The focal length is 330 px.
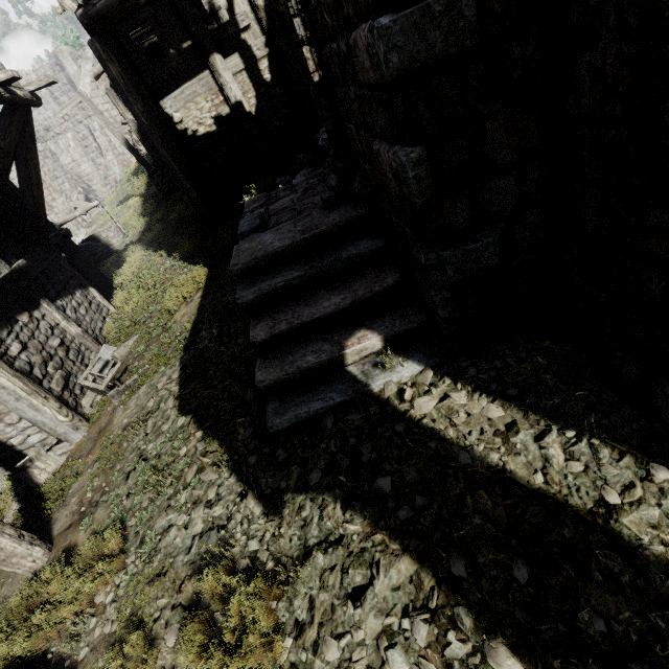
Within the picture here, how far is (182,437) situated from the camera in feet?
16.3

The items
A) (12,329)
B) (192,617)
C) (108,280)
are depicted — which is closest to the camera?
(192,617)

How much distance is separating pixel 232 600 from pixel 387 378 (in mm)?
2703

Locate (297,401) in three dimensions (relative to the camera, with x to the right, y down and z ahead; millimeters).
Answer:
(-478, 868, 4309)

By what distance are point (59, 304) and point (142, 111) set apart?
18.2 feet

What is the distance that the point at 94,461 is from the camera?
18.4 ft

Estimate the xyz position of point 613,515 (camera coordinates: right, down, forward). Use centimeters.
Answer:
(205, 133, 246)

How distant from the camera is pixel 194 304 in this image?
25.7ft

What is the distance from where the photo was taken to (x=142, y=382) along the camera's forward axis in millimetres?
6562

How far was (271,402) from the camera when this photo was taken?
448 cm

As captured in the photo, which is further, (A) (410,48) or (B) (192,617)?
(B) (192,617)

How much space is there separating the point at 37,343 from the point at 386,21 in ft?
26.0

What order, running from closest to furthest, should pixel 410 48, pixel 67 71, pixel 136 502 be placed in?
pixel 410 48, pixel 136 502, pixel 67 71

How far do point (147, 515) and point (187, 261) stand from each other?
7.28 metres

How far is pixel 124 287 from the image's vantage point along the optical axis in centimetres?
1057

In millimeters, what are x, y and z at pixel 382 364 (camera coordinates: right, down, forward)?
(600, 376, 4223)

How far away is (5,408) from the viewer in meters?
5.57

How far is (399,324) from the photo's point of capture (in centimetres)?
418

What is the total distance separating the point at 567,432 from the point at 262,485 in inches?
124

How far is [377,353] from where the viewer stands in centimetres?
435

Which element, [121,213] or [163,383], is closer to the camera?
[163,383]

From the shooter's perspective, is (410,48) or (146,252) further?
(146,252)

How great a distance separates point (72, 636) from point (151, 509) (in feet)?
4.39
